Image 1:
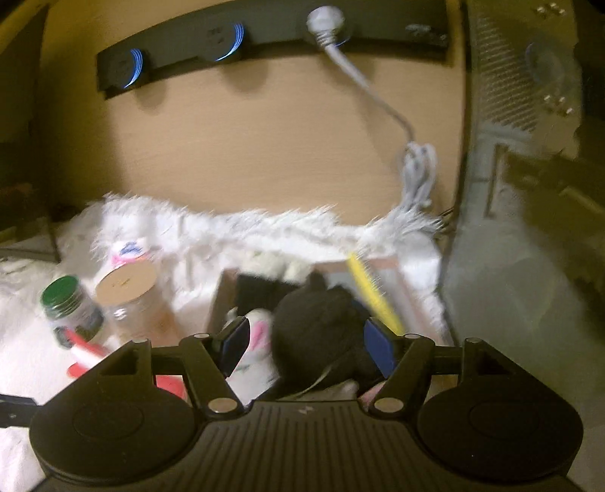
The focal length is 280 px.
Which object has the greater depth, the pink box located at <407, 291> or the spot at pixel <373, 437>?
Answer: the pink box located at <407, 291>
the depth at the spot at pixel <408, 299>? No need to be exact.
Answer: about 274 millimetres
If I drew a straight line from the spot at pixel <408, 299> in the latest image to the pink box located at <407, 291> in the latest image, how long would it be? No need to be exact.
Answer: about 9 millimetres
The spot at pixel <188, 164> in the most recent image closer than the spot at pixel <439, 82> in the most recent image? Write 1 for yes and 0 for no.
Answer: 0
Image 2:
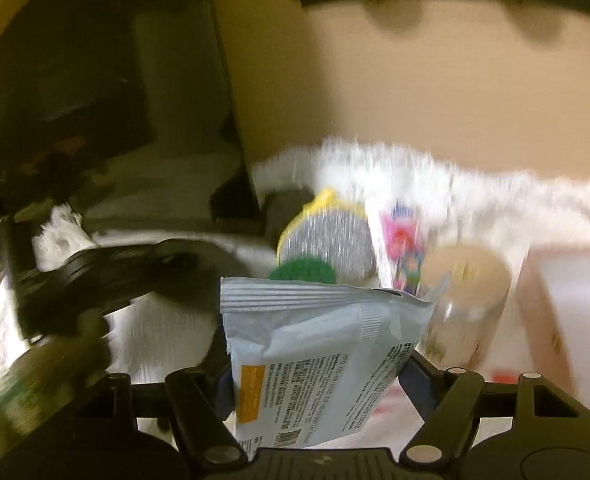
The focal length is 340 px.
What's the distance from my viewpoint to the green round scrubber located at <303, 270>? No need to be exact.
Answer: about 309 millimetres
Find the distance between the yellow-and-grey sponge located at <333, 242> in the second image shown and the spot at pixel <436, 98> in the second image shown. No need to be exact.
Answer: about 188 millimetres
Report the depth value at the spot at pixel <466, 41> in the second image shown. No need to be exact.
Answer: about 271 millimetres
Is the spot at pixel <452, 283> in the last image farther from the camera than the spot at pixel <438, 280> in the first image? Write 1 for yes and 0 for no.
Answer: 0
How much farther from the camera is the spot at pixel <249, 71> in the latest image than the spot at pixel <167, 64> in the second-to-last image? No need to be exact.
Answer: 101 millimetres
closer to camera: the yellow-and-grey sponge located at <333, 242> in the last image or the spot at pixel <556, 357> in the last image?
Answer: the spot at pixel <556, 357> in the last image
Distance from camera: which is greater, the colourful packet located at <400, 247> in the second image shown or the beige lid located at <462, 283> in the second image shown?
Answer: the colourful packet
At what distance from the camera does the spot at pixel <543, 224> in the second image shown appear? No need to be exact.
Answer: about 302 millimetres
